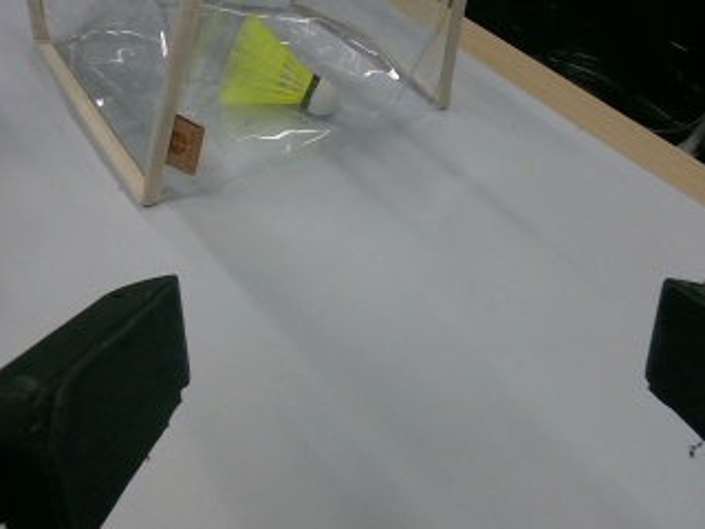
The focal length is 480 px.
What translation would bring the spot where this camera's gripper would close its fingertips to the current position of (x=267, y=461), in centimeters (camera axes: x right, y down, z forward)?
(-5.1, 8.0, 9.8)

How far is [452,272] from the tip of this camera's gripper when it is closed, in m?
0.18

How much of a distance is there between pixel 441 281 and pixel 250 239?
0.12m

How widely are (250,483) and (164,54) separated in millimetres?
334

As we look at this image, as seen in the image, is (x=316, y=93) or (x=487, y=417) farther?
(x=316, y=93)

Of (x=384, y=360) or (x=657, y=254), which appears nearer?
(x=384, y=360)

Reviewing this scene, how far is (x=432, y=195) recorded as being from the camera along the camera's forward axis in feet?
1.06

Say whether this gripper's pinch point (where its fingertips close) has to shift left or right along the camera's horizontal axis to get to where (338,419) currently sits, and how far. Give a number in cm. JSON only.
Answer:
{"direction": "left", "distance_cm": 2.1}

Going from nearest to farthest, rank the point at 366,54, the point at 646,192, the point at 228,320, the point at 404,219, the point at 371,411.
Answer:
the point at 371,411 < the point at 228,320 < the point at 404,219 < the point at 646,192 < the point at 366,54

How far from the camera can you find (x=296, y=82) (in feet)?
1.14

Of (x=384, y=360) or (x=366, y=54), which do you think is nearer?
(x=384, y=360)

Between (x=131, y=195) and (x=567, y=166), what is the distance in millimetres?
307

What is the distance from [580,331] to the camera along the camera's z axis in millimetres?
266

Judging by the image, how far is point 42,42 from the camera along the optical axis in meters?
0.38

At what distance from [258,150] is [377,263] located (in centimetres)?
12.3

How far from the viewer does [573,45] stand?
177.5 cm

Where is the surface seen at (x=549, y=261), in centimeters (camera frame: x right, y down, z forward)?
(12.5, -0.2, 29.7)

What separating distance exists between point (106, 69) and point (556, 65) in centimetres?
171.0

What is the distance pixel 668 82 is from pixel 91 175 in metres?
1.97

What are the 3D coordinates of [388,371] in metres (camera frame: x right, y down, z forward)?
(0.019, 0.054, 0.241)

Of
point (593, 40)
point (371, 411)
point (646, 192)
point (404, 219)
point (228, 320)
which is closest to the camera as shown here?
point (371, 411)

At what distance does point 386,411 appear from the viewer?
0.751ft

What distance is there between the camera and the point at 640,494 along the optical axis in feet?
0.70

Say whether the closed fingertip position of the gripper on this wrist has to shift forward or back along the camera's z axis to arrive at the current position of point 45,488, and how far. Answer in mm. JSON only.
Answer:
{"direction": "back", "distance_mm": 55}

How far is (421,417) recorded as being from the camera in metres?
0.23

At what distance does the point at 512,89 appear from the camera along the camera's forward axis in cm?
41.9

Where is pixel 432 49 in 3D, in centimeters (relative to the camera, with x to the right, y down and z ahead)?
(7.6, -20.2, 44.5)
